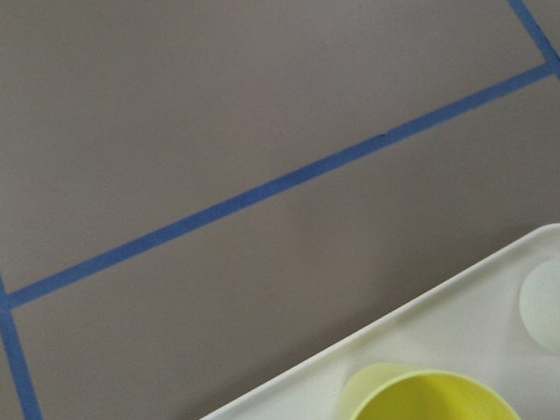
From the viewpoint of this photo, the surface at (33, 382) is twenty-four centimetres away.
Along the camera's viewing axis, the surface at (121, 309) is twenty-five centimetres out.
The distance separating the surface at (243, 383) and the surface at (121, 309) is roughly nine centimetres.
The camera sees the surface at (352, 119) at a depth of twenty-eight centimetres.
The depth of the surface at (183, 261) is twenty-six centimetres.
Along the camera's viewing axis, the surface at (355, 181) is twenty-seven centimetres out.
